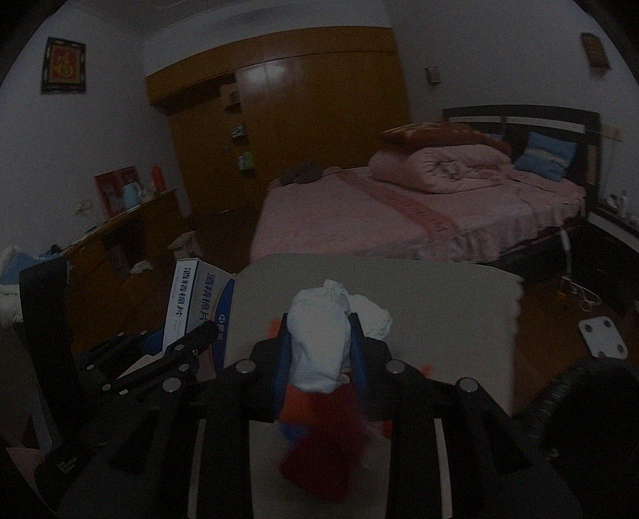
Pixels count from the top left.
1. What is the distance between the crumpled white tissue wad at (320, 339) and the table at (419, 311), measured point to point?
about 30.0 centimeters
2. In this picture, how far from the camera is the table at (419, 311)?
about 35.7 centimeters
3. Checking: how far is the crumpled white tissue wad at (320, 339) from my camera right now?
about 10.4 centimeters
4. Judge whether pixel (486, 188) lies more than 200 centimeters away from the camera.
no
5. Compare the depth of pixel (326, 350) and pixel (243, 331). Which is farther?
pixel (243, 331)
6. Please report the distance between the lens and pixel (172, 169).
about 306.4 centimeters
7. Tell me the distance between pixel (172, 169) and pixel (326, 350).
about 401.1 centimeters
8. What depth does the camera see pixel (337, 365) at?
about 9.7 centimeters
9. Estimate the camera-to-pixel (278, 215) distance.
about 113.4 centimeters
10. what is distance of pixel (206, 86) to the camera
about 256.2 centimeters
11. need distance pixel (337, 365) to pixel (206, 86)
about 392.3 centimeters
